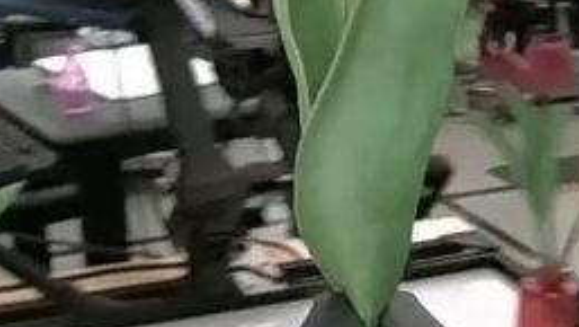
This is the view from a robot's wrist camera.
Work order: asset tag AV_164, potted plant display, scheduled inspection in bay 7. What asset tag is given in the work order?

AV_164

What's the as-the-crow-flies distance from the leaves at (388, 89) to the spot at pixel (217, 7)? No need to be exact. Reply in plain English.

Looks like 632 mm.

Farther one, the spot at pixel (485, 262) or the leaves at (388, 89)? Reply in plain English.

The spot at pixel (485, 262), it's more distant.

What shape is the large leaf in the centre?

It is a long, broad blade that narrows to a point at the bottom.

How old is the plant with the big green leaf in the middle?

I can't tell the plant's age from a photo.

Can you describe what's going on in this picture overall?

A broad green leaf stands upright in the foreground, with dark gripper-like pieces at its base. Behind it is a blurry, cluttered indoor space with dark equipment, a table holding a pink object, and another plant with reddish blooms in a red container on the right.

